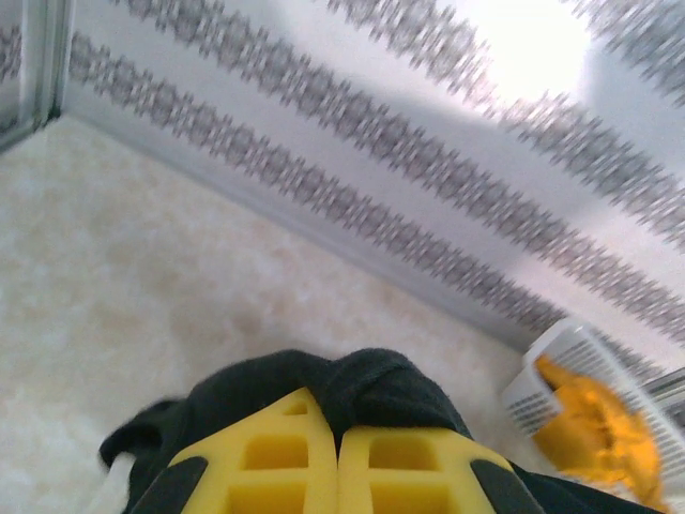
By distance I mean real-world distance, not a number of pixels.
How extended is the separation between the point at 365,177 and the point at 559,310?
1.435 ft

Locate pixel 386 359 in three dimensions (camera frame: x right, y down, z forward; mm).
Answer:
(10, 20, 85)

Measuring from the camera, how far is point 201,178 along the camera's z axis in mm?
652

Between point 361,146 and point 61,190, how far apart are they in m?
0.393

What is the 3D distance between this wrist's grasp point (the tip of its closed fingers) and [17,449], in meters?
0.377

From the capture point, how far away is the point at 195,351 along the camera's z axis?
470mm

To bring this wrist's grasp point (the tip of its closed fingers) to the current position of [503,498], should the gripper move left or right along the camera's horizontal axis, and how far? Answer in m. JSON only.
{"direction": "right", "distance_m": 0.021}

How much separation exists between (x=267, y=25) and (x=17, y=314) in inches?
16.65

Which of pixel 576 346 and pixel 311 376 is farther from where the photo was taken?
pixel 576 346

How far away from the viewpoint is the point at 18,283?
420 mm

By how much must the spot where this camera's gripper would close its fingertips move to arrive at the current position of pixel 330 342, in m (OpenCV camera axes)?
(-0.008, 0.077, 0.484)

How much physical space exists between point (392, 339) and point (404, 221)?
0.620 ft

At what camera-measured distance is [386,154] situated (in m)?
0.609

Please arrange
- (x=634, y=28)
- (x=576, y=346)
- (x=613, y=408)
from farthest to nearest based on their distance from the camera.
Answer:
(x=576, y=346), (x=613, y=408), (x=634, y=28)

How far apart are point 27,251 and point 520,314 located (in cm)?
75.8

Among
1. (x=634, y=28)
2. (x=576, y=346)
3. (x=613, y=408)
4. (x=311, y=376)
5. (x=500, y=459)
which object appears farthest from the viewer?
(x=576, y=346)

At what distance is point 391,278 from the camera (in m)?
0.736

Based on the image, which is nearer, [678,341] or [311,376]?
[311,376]

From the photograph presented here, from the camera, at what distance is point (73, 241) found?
1.571ft

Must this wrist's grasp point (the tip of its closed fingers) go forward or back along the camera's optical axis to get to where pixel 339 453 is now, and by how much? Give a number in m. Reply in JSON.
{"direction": "back", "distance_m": 0.028}

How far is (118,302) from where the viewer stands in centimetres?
46.0

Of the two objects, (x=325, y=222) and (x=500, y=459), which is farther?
(x=325, y=222)

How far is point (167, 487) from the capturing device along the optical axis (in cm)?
5.6

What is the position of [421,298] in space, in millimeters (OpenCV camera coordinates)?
(152, 67, 748)

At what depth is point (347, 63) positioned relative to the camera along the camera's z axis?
53.4 cm

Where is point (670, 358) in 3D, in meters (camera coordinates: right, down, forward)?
(0.643, 0.187, 0.799)

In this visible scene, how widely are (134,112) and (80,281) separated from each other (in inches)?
11.30
